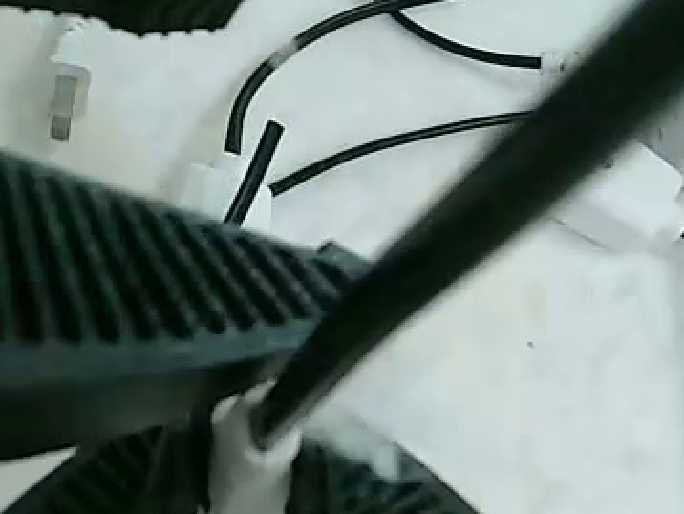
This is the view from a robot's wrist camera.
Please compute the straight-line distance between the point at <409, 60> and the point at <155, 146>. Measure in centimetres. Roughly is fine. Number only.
9

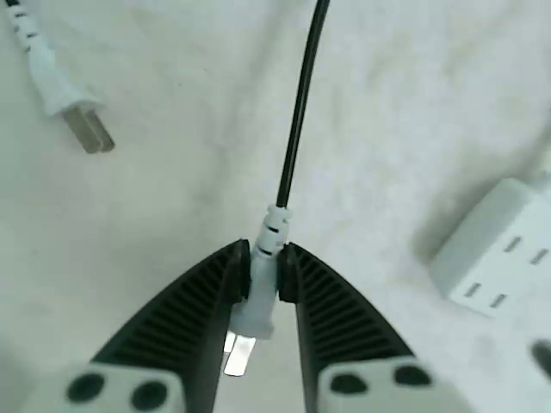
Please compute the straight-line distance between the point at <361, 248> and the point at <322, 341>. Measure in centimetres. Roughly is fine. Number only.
8

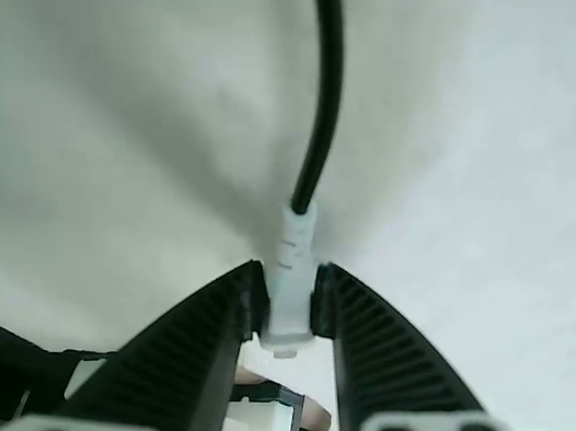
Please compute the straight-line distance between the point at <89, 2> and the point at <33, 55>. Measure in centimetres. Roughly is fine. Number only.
2

